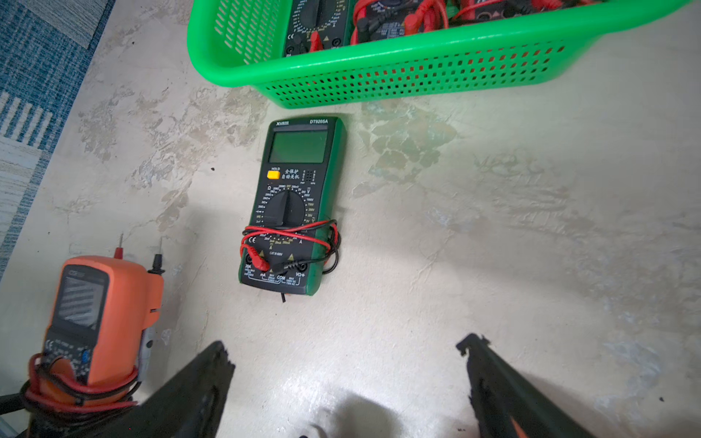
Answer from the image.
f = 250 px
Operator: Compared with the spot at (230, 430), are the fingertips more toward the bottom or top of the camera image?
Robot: Top
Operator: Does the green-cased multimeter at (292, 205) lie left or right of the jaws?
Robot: Left
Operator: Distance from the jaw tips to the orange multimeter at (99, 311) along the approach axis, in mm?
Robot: 79 mm
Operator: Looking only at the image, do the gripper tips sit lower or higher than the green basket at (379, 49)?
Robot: Lower
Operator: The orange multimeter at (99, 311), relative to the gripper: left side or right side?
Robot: Left
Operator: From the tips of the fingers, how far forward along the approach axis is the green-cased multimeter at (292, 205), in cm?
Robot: 15.7 cm
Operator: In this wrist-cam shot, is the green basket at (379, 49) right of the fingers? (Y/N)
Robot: Y
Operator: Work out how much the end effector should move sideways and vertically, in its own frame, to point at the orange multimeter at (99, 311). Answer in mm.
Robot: Left: 198 mm / down: 62 mm
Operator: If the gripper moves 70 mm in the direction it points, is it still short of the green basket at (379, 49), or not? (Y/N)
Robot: Y
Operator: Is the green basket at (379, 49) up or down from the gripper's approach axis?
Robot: Up
